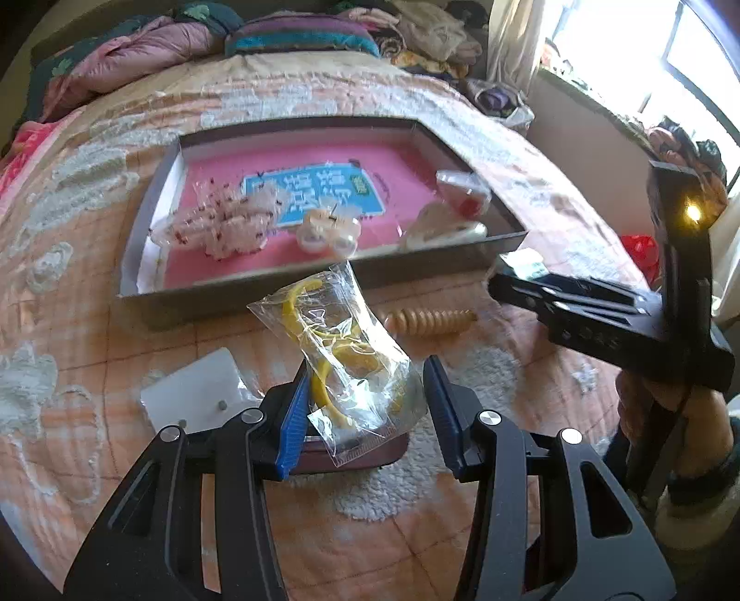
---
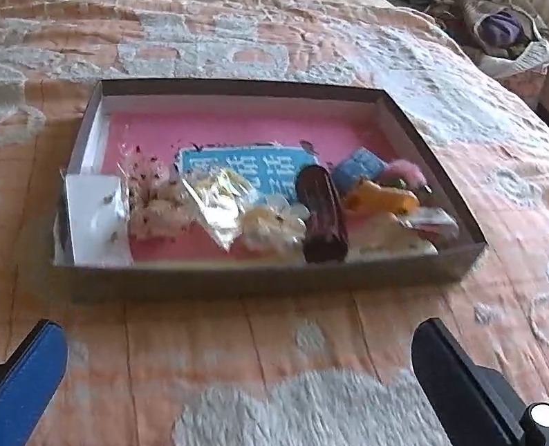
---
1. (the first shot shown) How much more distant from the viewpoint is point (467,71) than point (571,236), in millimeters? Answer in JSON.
{"estimate_mm": 980}
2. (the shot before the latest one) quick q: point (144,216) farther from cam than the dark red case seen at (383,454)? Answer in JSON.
{"estimate": true}
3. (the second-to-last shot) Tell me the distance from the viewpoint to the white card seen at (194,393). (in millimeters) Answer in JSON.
{"estimate_mm": 125}
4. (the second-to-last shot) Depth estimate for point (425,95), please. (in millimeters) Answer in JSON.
{"estimate_mm": 522}
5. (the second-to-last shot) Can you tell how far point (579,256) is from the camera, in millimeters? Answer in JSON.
{"estimate_mm": 286}
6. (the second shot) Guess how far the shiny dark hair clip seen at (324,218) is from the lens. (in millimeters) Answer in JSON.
{"estimate_mm": 301}
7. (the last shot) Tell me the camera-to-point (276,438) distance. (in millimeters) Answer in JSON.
{"estimate_mm": 217}
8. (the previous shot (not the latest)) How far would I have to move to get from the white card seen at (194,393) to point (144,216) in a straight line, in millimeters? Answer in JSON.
{"estimate_mm": 142}
